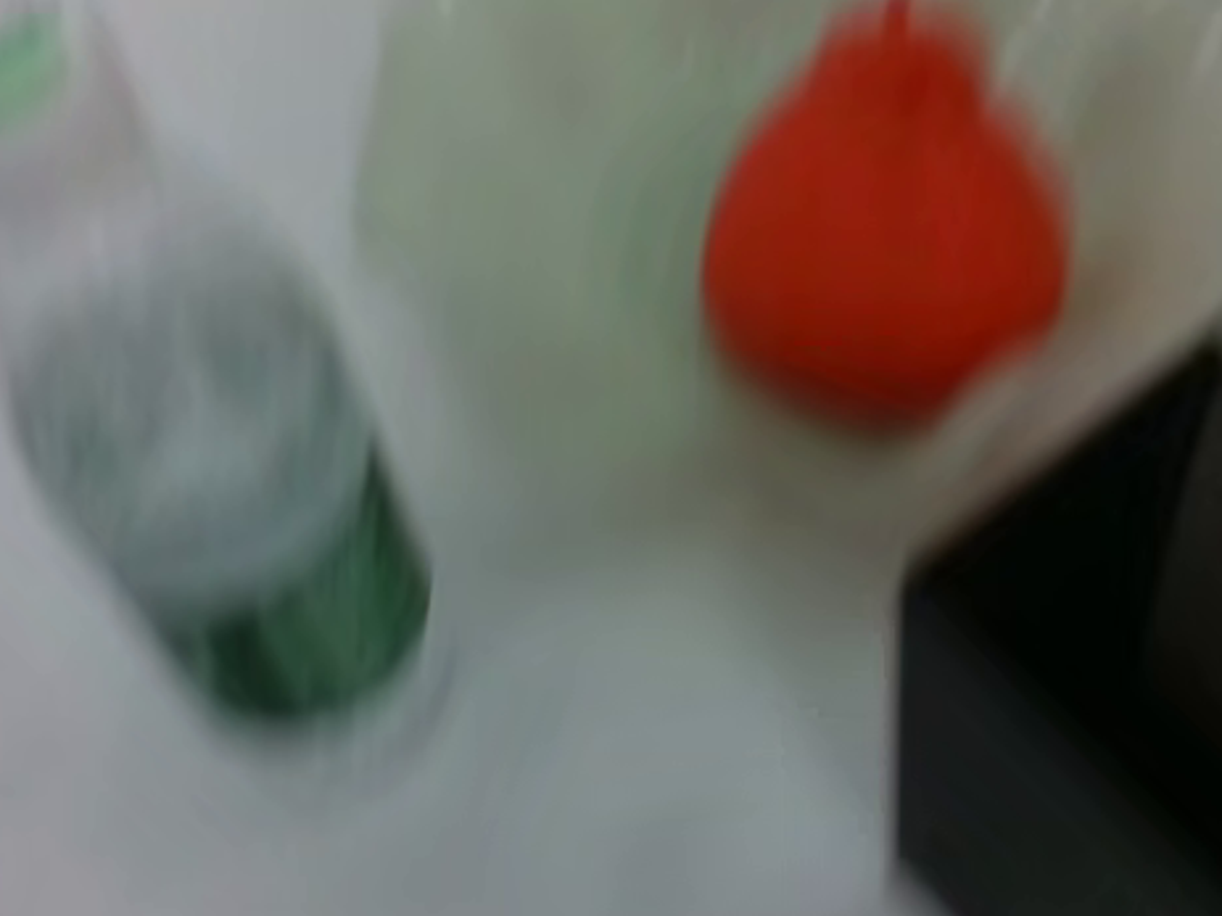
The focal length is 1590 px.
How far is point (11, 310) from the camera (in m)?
0.266
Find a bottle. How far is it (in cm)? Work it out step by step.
Location: (191, 423)
Opposite edges: (17, 429), (308, 284)
Apparent span = √((308 - 17)² + (429 - 284)²) = 325 px
Physical span ≈ 5.7 cm
Depth = focal length × physical span / apparent span = 1590 × 5.7 / 325 = 27.9 cm
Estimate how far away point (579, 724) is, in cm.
36.6
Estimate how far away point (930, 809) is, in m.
0.291
